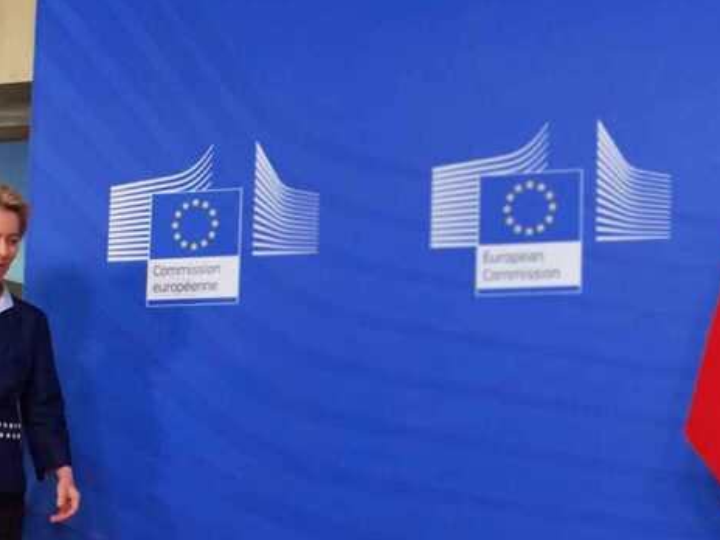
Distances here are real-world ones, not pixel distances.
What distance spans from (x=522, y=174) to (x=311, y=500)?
935 mm

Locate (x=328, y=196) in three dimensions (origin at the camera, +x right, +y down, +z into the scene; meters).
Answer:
(-0.08, -0.18, 4.35)

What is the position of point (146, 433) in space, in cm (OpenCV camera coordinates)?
(-54, 42, 446)

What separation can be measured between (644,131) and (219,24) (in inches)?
46.3

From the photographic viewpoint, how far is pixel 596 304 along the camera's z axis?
4015 millimetres

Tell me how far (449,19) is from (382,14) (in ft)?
0.59

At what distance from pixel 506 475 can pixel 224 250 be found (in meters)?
0.96

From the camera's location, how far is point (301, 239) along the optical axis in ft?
14.3

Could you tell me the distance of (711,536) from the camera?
382 centimetres

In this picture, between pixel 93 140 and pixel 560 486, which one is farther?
pixel 93 140

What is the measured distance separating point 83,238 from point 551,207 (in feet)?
4.29

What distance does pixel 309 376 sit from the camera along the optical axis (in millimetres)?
4298

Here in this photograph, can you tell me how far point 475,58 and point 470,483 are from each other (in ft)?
3.34

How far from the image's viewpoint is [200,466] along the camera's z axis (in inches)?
172

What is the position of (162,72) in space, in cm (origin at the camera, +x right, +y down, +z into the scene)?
(-51, -51, 461)

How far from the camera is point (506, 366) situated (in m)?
4.08

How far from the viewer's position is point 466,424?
13.4 feet

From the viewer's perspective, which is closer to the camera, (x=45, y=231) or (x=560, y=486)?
(x=560, y=486)

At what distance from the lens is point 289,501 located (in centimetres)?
427

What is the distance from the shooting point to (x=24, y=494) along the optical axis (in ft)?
13.6
